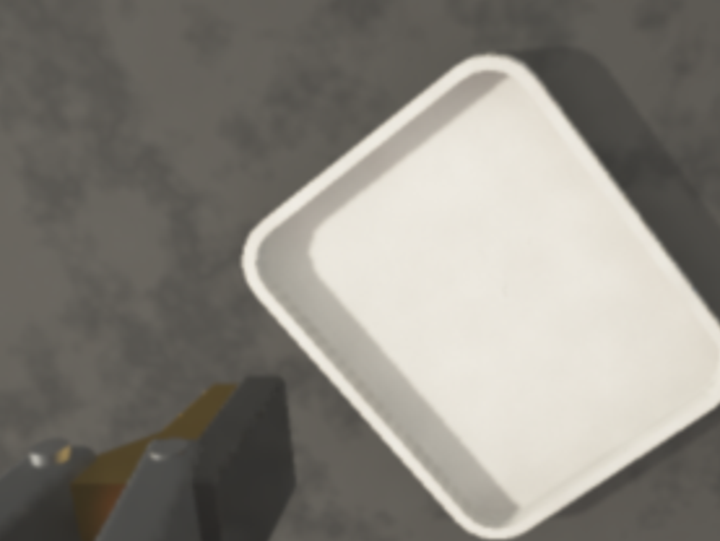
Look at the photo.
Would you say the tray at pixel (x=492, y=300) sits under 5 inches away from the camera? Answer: nope
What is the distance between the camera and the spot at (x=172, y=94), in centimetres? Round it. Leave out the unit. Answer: 25
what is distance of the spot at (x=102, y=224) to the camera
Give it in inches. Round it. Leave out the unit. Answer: 10
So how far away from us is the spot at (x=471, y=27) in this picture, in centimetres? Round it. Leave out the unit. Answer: 23
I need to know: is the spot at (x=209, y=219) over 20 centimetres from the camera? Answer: yep
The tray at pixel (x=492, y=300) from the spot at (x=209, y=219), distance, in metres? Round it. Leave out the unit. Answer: 0.08
